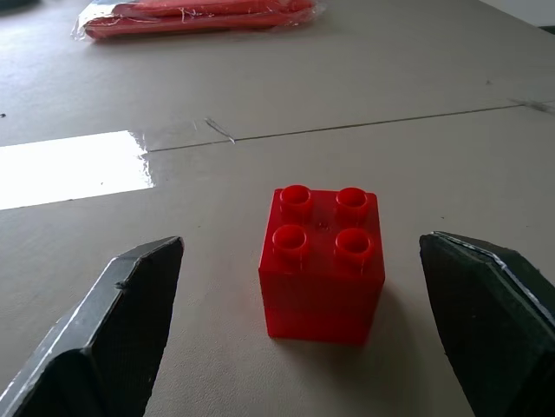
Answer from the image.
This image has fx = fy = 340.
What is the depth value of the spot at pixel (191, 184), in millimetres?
173
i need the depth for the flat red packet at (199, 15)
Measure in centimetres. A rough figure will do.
31
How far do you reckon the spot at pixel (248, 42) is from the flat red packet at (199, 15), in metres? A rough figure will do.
0.05
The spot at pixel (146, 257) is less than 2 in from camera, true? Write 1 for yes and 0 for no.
0
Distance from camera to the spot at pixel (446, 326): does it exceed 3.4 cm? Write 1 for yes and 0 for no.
1
